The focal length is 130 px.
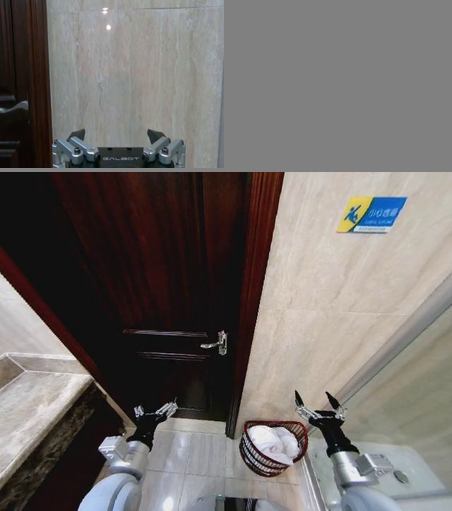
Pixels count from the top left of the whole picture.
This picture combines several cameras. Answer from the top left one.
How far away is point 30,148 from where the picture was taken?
497mm

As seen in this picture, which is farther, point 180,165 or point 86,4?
point 86,4

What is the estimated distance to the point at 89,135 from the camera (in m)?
0.395

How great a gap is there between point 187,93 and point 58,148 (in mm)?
368

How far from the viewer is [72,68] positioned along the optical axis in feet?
1.264

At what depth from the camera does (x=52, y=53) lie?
38.4 centimetres

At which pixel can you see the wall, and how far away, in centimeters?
(140, 72), 38.0 centimeters

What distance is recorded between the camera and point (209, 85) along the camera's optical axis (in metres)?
0.378

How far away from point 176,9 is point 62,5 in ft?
1.050

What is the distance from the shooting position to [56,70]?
0.387m

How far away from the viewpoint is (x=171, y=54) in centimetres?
37.6

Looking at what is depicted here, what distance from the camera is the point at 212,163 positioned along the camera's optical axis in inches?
15.33

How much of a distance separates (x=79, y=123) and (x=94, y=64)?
0.140 m

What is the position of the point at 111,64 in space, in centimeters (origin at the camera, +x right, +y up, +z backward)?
(-0.2, 4.2, -38.1)

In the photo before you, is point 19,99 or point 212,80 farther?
point 19,99

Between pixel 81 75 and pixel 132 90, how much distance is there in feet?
0.507

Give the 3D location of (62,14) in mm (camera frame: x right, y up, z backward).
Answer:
(-142, 151, -378)

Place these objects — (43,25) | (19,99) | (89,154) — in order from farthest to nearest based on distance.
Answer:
1. (19,99)
2. (43,25)
3. (89,154)
